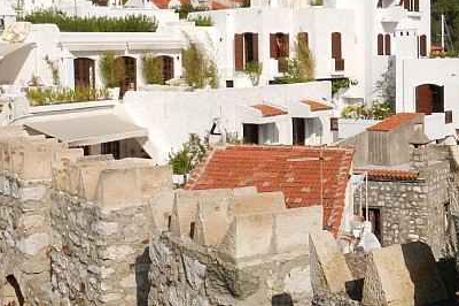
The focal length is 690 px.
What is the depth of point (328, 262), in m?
3.54
